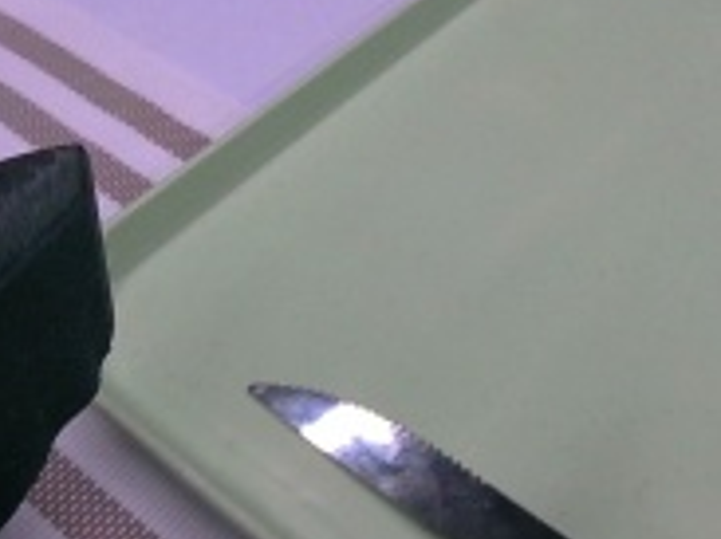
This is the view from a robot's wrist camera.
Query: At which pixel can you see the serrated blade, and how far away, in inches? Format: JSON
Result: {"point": [470, 517], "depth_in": 6.8}
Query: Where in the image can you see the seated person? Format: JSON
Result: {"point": null}
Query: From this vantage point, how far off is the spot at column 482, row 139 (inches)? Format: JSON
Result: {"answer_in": 9.6}
